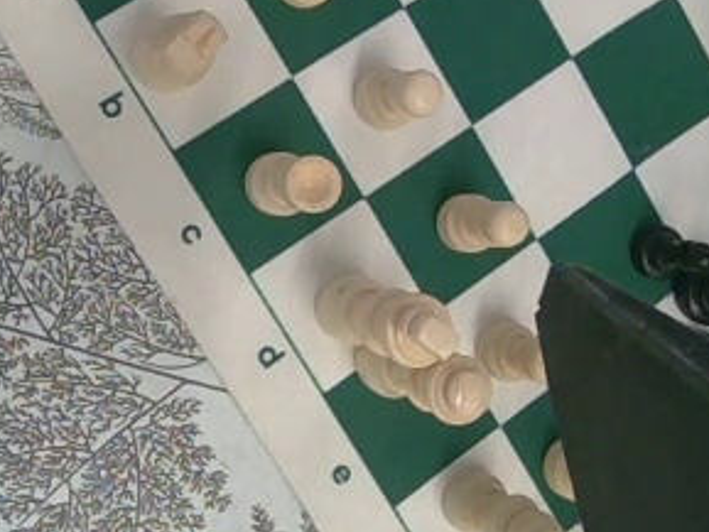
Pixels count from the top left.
1. Along the viewing direction, how far away is the point at 322,42?
Its depth is about 27 centimetres.
2. What's the depth of the point at 315,315 in this frame?
The camera is 28 centimetres from the point at 315,315.
3. Please tell me the depth of the point at 38,207 as seen from the camera.
Depth: 25 centimetres.
4. depth from camera for the point at 293,525
28 centimetres or so.
